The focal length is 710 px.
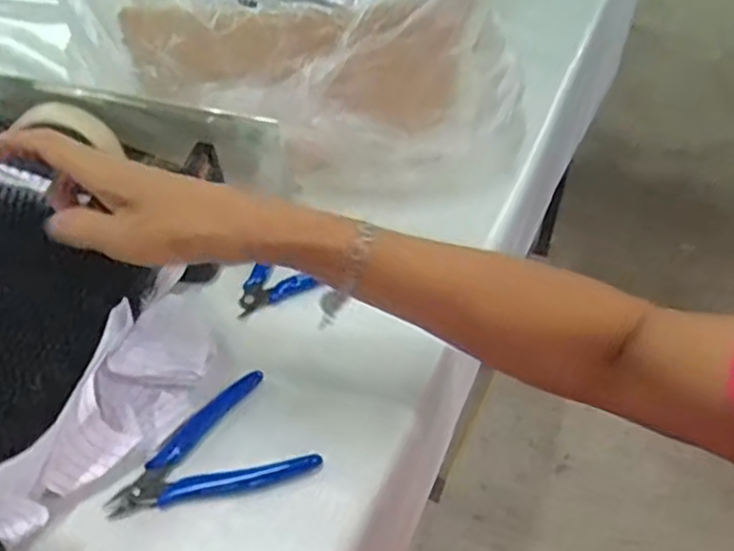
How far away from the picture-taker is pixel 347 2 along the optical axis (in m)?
0.530

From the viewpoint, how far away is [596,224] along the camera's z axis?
1622mm

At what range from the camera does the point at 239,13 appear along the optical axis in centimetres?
52.6

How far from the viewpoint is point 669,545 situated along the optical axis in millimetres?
1141

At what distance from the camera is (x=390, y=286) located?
0.385 m

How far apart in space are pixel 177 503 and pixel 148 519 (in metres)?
0.018

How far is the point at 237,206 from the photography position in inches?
13.97

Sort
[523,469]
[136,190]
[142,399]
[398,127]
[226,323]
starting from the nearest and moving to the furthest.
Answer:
[136,190]
[142,399]
[226,323]
[398,127]
[523,469]

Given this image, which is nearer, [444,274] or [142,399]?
[444,274]

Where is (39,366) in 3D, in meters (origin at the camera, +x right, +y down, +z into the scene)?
(-0.203, 0.056, 0.439)

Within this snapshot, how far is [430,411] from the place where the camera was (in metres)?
0.466

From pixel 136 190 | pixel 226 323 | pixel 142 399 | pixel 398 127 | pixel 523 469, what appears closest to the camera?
pixel 136 190

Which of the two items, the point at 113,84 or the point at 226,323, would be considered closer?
the point at 226,323

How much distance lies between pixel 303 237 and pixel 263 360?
0.162 m

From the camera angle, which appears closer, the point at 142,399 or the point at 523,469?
the point at 142,399

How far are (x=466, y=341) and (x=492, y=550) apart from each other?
934 mm

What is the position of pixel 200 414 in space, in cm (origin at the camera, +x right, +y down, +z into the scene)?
(-10.9, 9.1, 46.4)

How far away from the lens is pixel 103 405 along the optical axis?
1.484ft

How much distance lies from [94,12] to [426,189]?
306 mm

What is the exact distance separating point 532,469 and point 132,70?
0.982 m

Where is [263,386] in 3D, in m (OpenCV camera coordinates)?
(-0.071, 0.076, 0.485)

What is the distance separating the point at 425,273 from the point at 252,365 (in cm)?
17.3

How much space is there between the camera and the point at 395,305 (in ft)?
1.305
